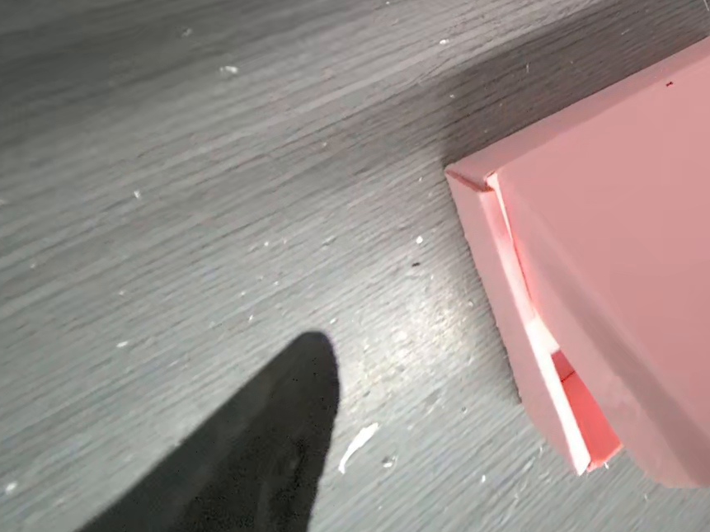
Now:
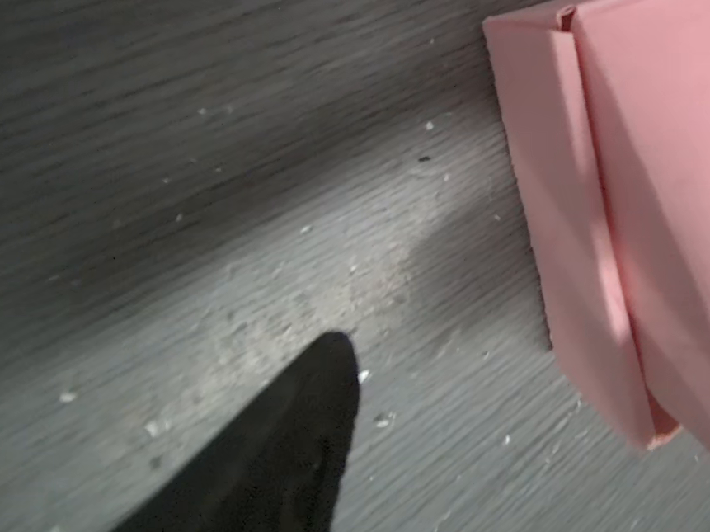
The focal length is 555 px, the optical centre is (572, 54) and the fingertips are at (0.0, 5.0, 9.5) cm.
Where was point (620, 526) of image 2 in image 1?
out of view
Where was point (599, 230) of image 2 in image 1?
[532, 315]
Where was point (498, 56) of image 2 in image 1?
[455, 195]
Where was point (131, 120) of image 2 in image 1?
[223, 254]
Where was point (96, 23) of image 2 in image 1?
[204, 193]
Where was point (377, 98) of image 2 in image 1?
[382, 223]
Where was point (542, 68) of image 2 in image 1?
[478, 211]
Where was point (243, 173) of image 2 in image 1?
[292, 284]
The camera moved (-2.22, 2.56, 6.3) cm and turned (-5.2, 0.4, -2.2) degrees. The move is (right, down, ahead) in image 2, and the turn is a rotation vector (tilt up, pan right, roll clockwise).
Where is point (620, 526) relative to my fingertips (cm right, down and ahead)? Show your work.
Same point in image 1: out of view, so can't triangulate
Estimated depth ≈ 19.3 cm
Right of the camera ≈ 1.7 cm
Down from the camera ≈ 15.5 cm
From the fingertips = (right, down, depth) − fingertips = (1.7, 15.5, 19.3) − (0.0, 5.0, 9.5) = (1.7, 10.5, 9.8) cm
Between the fingers? no
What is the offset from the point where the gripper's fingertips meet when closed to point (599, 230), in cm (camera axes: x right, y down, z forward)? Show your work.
Same point in image 1: (532, 315)
Lens distortion: small
With the camera's turn undone = (532, 315) rotated by (5.2, -0.4, 2.2) degrees = (521, 254)
Disparity in x = 521 − 599 = -78 px
Pixels from centre = 521 − 572 = -51 px
Depth = (focal length × move right − pixels from centre × move ahead) ÷ disparity = (555 × (-2.22) − (-51) × 6.3) ÷ (-78) = (-1232.1 − (-321.3)) ÷ (-78) = -910.8 ÷ (-78) = 11.7 cm
Right of the camera ≈ 0.6 cm
Down from the camera ≈ 3.5 cm
From the fingertips = (right, down, depth) − fingertips = (0.6, 3.5, 11.7) − (0.0, 5.0, 9.5) = (0.6, -1.5, 2.2) cm
Between the fingers? no
